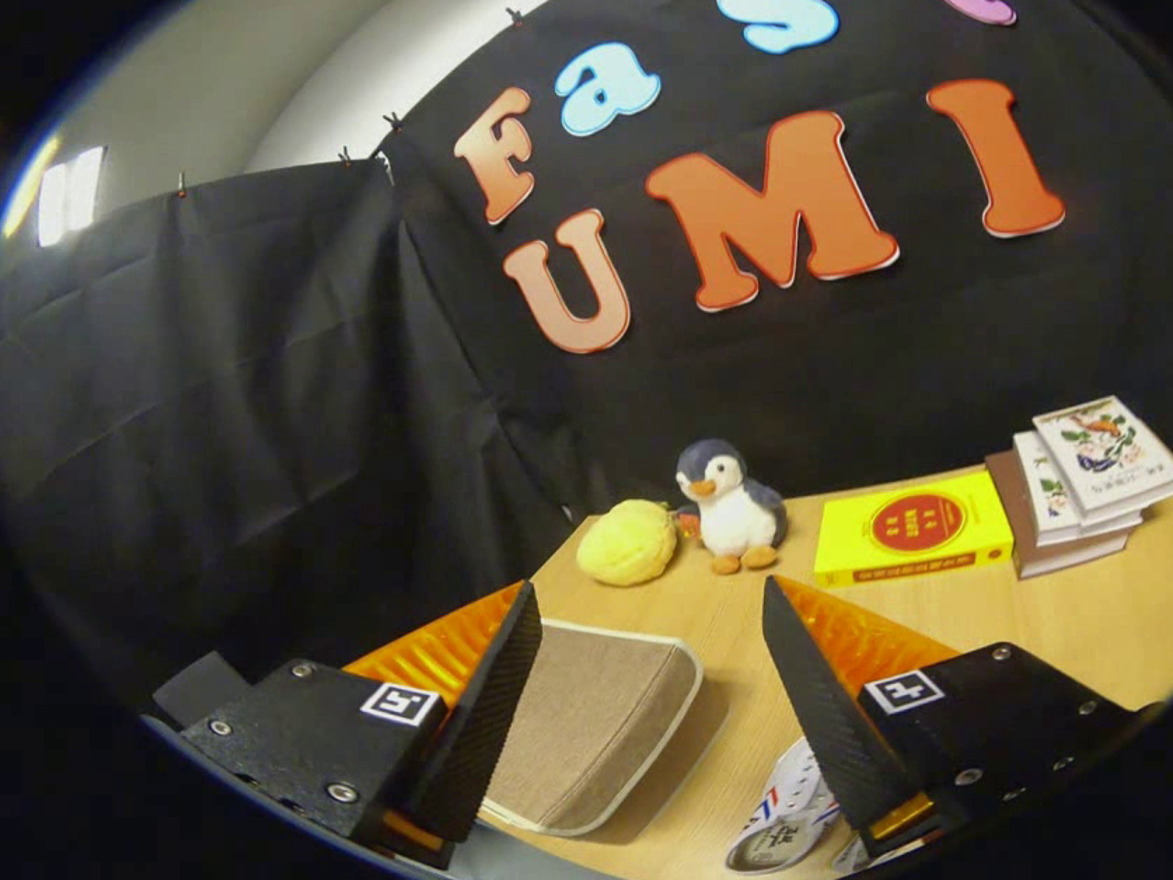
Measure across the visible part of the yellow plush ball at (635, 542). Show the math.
Real size: about 14.9 cm
Opposite edges: (580, 542), (676, 542)
Size in the image = 676 - 580 = 96 px
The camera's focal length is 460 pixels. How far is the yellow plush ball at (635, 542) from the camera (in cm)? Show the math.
Depth = focal length * real size / size in the image = 460 * 14.9 / 96 = 71.4 cm
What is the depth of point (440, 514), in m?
1.088
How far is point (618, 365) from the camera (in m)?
1.001
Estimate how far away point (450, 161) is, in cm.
99.6
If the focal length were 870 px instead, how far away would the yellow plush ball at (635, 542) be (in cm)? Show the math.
Depth = focal length * real size / size in the image = 870 * 14.9 / 96 = 135.0 cm
